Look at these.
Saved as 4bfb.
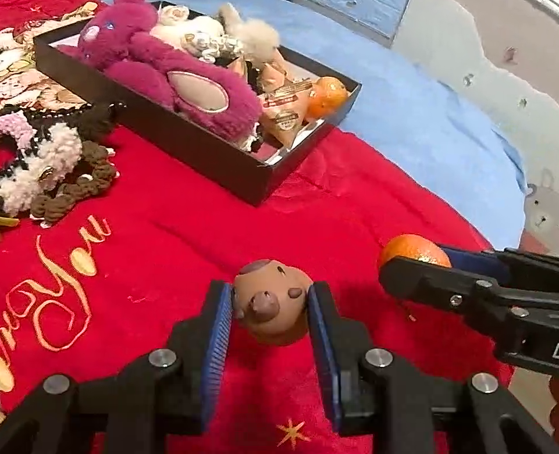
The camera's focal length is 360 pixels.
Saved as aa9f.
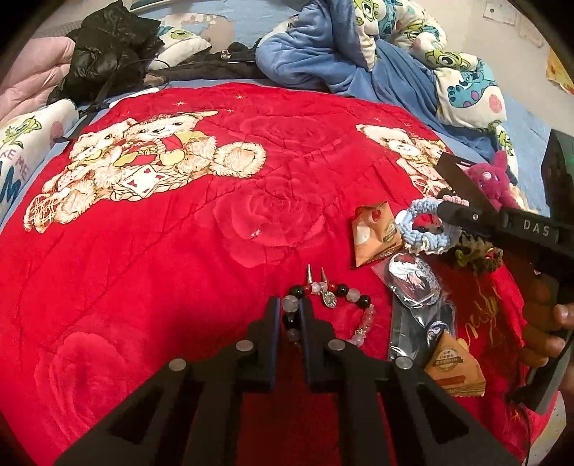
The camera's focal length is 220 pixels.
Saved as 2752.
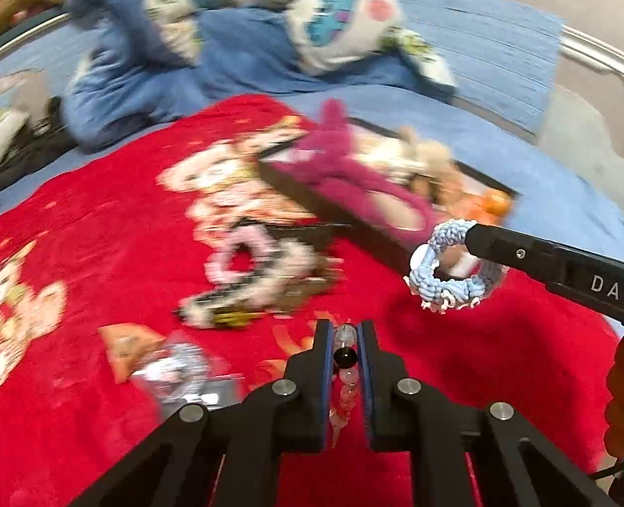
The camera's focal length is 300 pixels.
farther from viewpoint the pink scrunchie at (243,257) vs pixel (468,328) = pink scrunchie at (243,257)
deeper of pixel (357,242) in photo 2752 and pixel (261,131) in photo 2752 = pixel (261,131) in photo 2752
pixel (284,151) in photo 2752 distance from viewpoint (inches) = 17.0
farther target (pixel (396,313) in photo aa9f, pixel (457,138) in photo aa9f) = pixel (457,138) in photo aa9f
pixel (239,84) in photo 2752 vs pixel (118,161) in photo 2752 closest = pixel (118,161) in photo 2752
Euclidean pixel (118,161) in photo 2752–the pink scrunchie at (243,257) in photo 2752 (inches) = 16.7
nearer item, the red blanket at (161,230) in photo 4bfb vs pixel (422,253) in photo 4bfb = pixel (422,253) in photo 4bfb
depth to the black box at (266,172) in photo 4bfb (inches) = 9.2
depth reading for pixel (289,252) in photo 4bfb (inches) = 9.5
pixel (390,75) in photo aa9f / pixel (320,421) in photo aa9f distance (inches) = 36.6
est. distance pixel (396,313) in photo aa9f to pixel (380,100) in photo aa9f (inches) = 29.2
